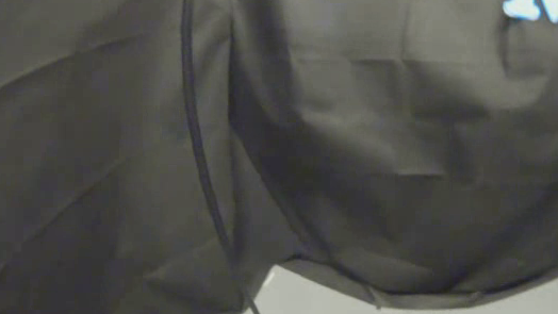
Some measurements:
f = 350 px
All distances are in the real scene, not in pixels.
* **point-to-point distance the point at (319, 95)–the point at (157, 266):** 81.8 centimetres
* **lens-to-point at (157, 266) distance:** 102.3 centimetres
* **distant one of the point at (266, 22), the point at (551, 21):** The point at (266, 22)
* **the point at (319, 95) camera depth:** 109.6 centimetres
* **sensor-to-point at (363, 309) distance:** 102.6 centimetres
